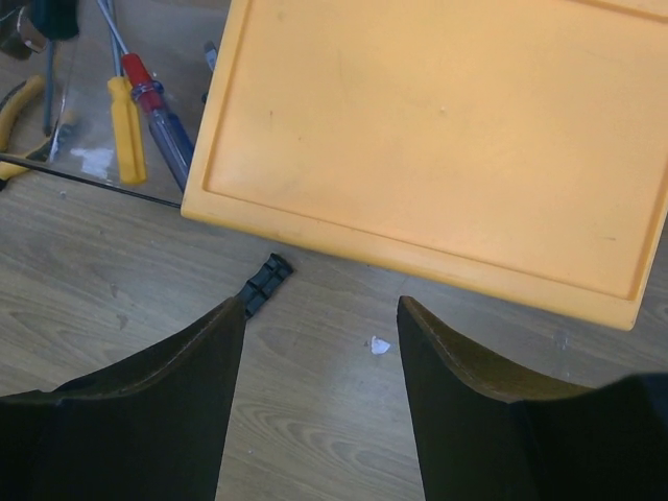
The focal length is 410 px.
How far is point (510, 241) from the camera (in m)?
0.201
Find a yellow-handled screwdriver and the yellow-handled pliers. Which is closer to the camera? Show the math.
Yellow-handled screwdriver: pixel (123, 109), depth ≈ 25.5 cm
Yellow-handled pliers: pixel (28, 89), depth ≈ 34.9 cm
Compare the depths: 25.5 < 34.9
Closer to the camera: yellow-handled screwdriver
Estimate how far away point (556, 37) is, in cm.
19.7
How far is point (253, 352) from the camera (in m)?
0.353
